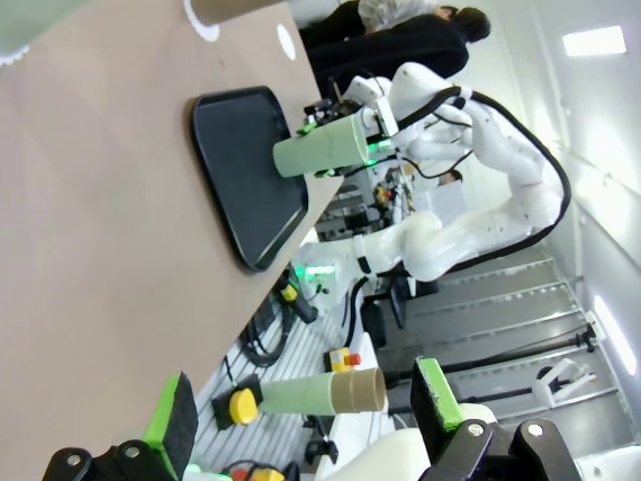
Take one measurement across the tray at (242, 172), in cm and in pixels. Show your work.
True span ≈ 26.3 cm
Opposite edges: (226, 92), (278, 250)
Apparent span = √((278 - 226)² + (250 - 92)²) = 166 px
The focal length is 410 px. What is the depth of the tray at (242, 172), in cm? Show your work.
Depth = focal length · true span / apparent span = 410 · 26.3 / 166 = 65.0 cm
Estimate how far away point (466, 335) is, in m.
3.825
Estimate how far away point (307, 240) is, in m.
1.187
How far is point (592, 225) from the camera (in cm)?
319.6
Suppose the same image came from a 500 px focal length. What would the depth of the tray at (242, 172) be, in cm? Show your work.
Depth = focal length · true span / apparent span = 500 · 26.3 / 166 = 79.2 cm
